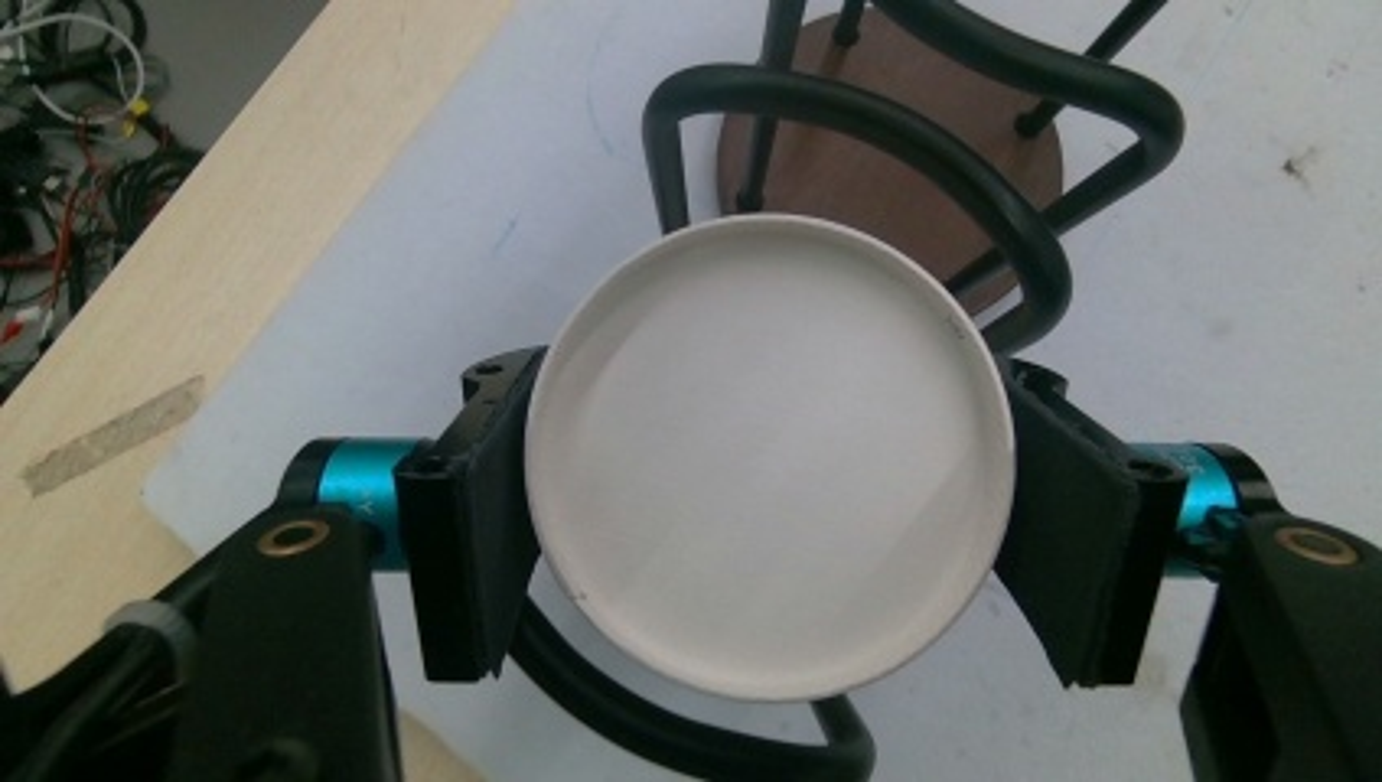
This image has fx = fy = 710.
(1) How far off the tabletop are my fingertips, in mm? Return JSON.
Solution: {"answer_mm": 110}
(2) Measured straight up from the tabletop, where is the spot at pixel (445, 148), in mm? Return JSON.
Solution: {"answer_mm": 16}
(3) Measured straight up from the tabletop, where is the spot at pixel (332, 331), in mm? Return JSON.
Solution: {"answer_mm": 17}
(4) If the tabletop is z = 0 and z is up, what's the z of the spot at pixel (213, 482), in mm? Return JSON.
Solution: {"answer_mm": 17}
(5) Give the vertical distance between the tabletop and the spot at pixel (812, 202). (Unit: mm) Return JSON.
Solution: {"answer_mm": 18}
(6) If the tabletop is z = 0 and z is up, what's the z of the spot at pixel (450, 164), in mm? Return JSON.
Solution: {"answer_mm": 16}
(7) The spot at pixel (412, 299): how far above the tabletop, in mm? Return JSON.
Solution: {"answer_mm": 15}
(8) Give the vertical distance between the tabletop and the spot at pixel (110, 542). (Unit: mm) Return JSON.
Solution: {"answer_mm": 0}
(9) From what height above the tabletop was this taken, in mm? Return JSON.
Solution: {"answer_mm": 224}
